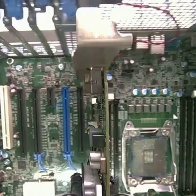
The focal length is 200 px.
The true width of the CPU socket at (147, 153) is 3.0 in.
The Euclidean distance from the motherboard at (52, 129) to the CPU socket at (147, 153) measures 5.4 in.
